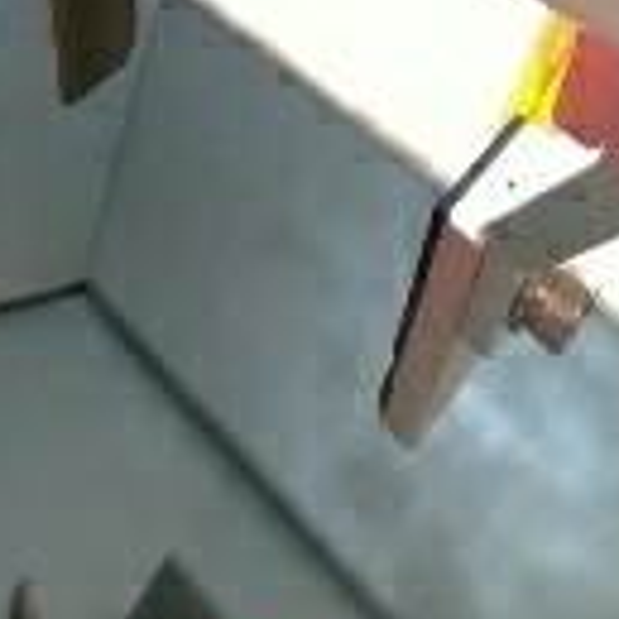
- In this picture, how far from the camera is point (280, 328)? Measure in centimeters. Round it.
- Depth: 52 cm.
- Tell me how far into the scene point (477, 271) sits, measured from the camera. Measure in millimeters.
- The depth is 113 mm.
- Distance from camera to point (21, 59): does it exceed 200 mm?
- yes
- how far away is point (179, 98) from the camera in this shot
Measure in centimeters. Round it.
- Approximately 60 cm.
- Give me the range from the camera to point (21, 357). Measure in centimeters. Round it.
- I'd estimate 47 cm.
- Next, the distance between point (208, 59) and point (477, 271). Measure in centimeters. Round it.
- Roughly 53 cm.
